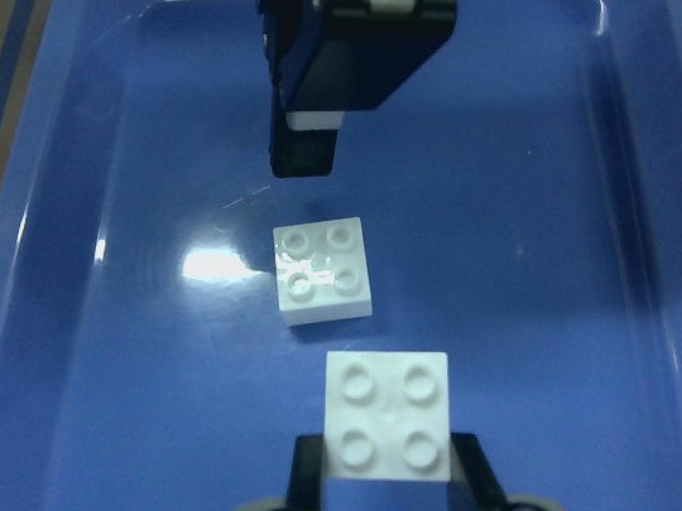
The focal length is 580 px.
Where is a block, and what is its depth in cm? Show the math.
Position in the image: (385, 430)
Opposite edges: (386, 352), (386, 478)
Size in pixels = 478 - 352 = 126 px
True size ~ 3.1 cm
Depth = focal length * true size / size in pixels = 580 * 3.1 / 126 = 14.3 cm
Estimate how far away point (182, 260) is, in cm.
22.8
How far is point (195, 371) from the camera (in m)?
0.21
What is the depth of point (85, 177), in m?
0.23
